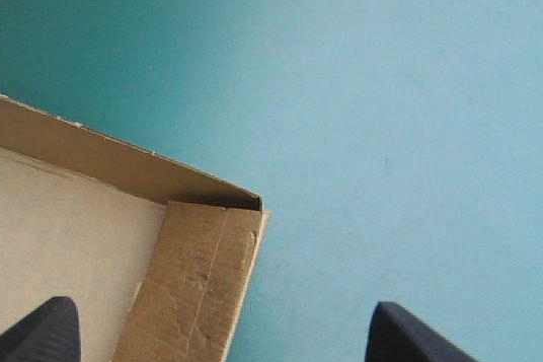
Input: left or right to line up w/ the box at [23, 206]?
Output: Left
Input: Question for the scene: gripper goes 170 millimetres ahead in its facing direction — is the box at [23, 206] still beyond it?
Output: Yes
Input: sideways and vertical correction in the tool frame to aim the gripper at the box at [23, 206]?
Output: Left 139 millimetres and down 54 millimetres
